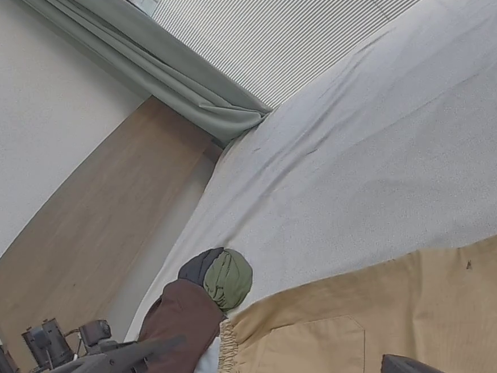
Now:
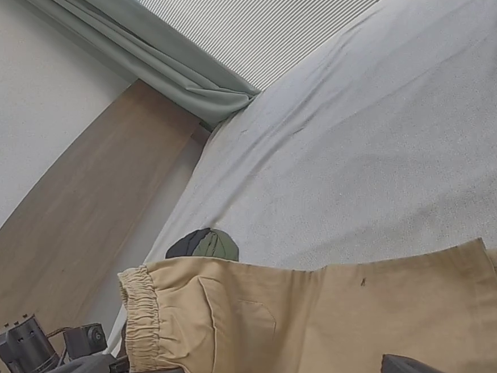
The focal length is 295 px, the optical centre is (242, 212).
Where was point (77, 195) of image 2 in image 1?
[90, 210]
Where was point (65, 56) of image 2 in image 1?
[79, 71]
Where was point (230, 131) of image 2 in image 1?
[243, 149]
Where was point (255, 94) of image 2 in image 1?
[267, 112]
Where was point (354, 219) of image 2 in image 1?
[369, 243]
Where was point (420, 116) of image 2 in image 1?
[433, 140]
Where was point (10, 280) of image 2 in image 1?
[22, 292]
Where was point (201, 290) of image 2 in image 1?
moved
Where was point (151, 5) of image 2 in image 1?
[165, 22]
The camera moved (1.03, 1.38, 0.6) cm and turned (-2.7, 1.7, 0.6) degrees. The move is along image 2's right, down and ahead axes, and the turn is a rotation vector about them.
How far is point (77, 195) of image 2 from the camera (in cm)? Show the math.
In image 1: (90, 210)
Lens distortion: too large to triangulate
Depth by eye ~ 99.8 cm
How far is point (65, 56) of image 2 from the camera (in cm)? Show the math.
In image 1: (79, 71)
Lens distortion: too large to triangulate
Depth by eye ~ 117.9 cm
